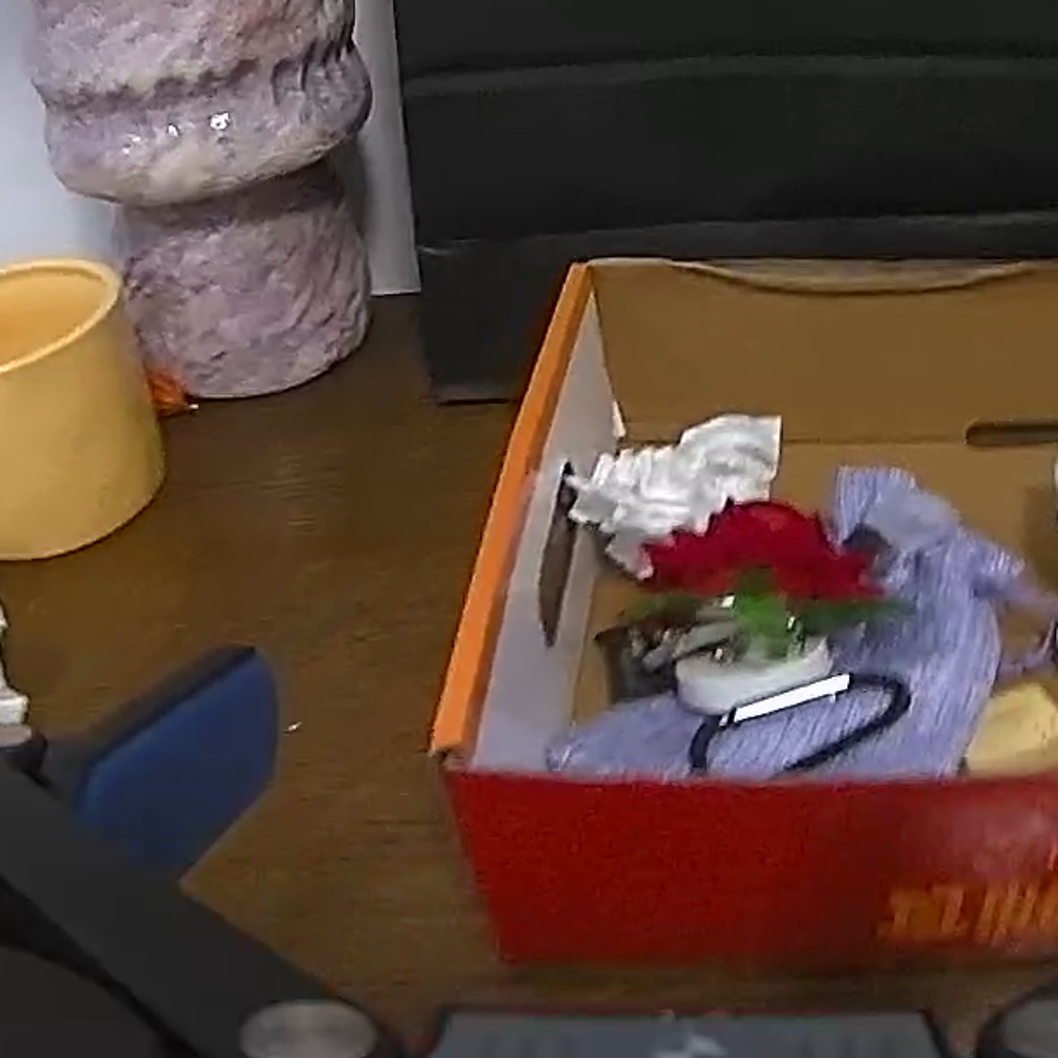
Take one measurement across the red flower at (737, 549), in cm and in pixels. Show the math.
Physical span ≈ 5.3 cm
Edges: (650, 546), (860, 554)
Apparent span = √((860 − 650)² + (554 − 546)²) = 210 px
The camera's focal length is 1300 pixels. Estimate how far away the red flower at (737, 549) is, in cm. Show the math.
Distance from the camera = focal length × physical span / apparent span = 1300 × 5.3 / 210 = 32.8 cm
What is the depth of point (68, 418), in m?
0.406
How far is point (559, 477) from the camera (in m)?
0.365
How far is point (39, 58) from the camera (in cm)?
44.1
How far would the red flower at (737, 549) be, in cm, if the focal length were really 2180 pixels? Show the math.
Distance from the camera = focal length × physical span / apparent span = 2180 × 5.3 / 210 = 55.0 cm
